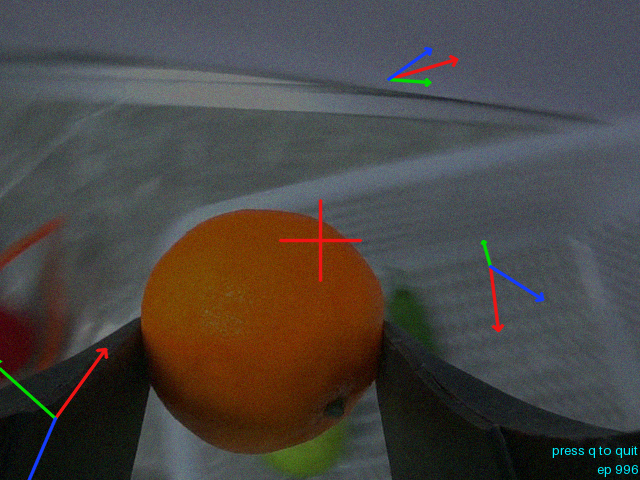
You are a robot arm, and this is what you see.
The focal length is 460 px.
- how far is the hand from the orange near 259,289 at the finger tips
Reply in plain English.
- The gap is 3.5 cm.
